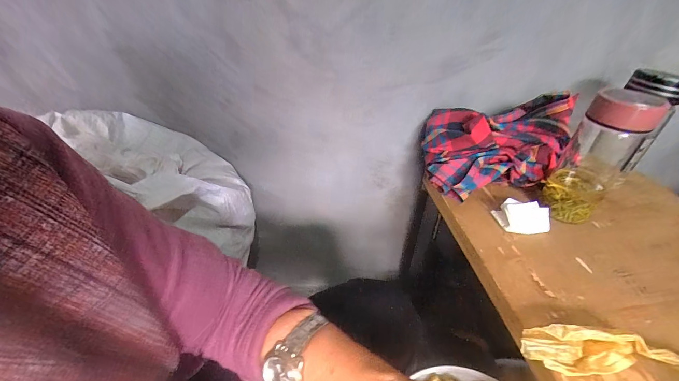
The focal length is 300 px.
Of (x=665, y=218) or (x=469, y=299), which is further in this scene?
(x=469, y=299)

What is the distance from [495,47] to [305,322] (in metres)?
0.52

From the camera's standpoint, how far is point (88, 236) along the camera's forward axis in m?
0.16

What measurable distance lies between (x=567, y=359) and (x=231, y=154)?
1.933 ft

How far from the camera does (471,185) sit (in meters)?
0.45

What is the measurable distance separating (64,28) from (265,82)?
30.7 cm

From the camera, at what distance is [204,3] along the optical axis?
1.522 ft

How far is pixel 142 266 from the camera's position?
20.3 cm

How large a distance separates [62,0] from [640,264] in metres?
0.88

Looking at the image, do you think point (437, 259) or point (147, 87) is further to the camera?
point (437, 259)

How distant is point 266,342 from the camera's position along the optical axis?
0.26 meters

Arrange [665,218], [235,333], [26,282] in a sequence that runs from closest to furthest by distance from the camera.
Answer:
[26,282], [235,333], [665,218]

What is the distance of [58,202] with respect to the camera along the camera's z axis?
0.15 meters

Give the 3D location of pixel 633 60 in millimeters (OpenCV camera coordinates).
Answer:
(516, -228, 521)

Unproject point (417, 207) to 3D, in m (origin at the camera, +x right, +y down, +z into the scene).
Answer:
(0.182, 0.040, 0.692)

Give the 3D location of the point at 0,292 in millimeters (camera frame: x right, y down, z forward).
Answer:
(-154, 47, 135)

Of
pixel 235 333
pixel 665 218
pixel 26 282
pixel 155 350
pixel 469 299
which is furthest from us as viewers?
pixel 469 299

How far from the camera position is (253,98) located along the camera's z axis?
548mm

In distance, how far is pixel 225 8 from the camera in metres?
0.47

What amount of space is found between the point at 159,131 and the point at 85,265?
0.48m

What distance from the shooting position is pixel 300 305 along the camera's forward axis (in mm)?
285

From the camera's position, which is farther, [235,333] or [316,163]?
[316,163]

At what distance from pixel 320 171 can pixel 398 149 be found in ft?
0.55
